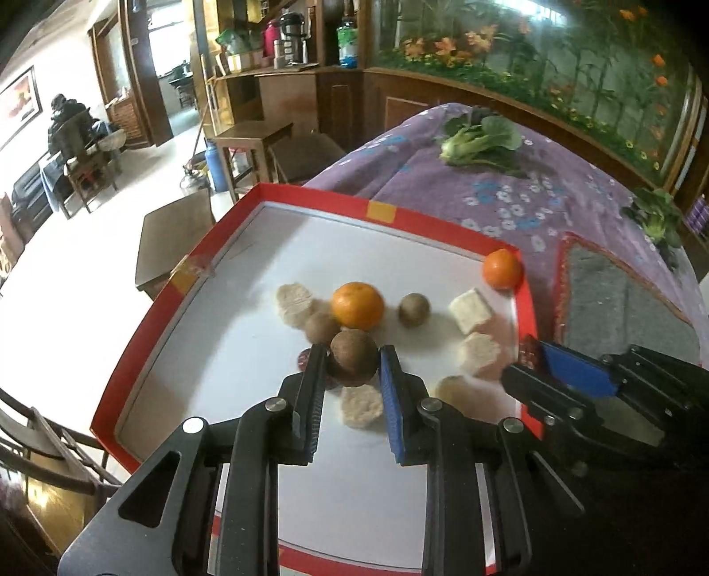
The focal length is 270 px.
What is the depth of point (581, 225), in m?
0.293
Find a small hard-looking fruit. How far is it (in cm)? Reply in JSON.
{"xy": [353, 358], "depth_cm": 11.2}
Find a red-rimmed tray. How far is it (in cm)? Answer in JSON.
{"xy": [448, 225], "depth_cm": 22.5}
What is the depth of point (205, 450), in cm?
6.0
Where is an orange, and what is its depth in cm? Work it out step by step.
Pixel: (358, 305)
Edges: (330, 300), (385, 311)
Size in the image = √((385 - 330)² + (311 - 300)²) = 56 px
Physical size ≈ 3.5 cm
Distance from the camera = focal length · physical size / size in the image = 270 · 3.5 / 56 = 16.9 cm
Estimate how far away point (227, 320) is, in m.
0.183
